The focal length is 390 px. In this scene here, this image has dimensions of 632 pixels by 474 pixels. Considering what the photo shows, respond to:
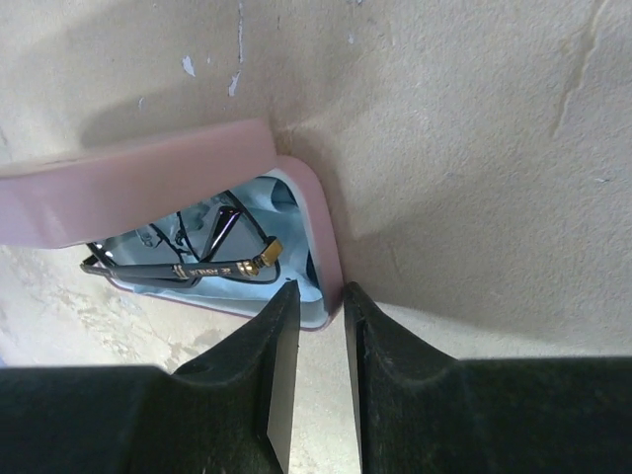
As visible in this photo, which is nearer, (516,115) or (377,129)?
(516,115)

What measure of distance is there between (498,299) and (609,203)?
0.138 ft

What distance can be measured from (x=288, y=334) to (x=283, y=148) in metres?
0.067

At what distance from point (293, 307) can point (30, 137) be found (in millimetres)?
217

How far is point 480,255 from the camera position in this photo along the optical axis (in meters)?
0.119

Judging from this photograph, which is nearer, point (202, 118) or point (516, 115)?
point (516, 115)

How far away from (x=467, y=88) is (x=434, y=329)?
8.3cm

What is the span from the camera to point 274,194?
0.135 metres

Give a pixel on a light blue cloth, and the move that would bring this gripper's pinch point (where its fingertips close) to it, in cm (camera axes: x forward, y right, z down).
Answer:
(286, 198), offset (-1.4, -1.1, -3.1)

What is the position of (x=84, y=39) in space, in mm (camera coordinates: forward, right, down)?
(165, -103, -88)

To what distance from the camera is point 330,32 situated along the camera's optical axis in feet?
0.363

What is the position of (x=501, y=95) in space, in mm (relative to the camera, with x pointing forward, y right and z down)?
(96, 45, -37)

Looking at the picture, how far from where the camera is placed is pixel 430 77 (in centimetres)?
10.3

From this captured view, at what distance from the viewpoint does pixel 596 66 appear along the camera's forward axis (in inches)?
3.32

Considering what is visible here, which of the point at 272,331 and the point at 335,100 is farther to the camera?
the point at 335,100

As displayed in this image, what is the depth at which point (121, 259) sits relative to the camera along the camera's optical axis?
0.641 feet

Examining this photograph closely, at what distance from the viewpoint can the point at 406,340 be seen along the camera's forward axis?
0.086m

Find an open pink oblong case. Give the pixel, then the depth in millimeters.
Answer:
(149, 187), 77 millimeters

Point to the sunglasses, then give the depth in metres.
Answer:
(188, 270), 0.157 metres

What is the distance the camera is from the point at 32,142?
9.15 inches
